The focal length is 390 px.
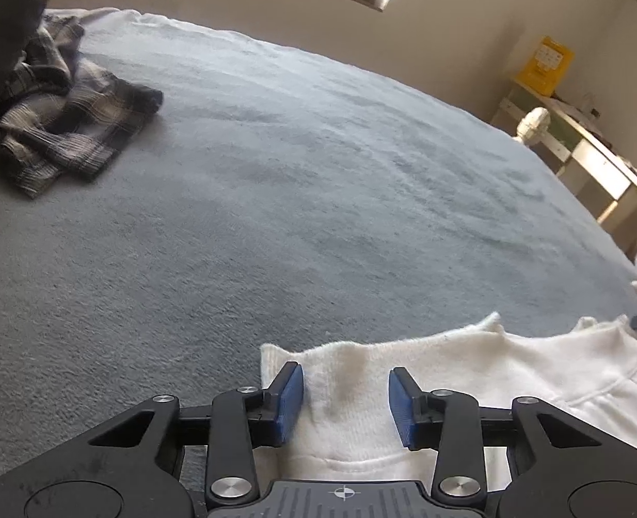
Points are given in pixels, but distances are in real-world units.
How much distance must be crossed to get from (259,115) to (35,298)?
10.73 inches

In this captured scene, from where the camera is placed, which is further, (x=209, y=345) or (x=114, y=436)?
(x=209, y=345)

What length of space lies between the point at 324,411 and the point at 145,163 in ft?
0.65

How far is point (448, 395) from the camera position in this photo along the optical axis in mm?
97

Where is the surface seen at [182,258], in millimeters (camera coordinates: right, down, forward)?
(-71, -1, 194)

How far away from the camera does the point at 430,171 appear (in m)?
0.43

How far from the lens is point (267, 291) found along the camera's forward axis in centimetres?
20.0

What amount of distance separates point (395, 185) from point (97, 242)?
268 mm

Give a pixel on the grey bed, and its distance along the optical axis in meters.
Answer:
(293,177), 0.295 meters

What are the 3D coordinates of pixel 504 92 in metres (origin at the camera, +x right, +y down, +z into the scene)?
(0.864, -0.805, 1.571)

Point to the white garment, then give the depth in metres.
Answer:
[474, 374], 0.188 metres

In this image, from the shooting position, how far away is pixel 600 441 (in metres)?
0.06

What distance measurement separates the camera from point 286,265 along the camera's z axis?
8.66 inches

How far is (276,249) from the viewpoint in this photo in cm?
22.6

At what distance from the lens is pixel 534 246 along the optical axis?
41.3cm

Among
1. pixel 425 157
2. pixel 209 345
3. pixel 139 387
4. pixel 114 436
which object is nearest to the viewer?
pixel 114 436

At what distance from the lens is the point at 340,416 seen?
5.65 inches

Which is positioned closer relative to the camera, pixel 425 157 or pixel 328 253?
pixel 328 253

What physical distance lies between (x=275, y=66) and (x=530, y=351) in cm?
49.1
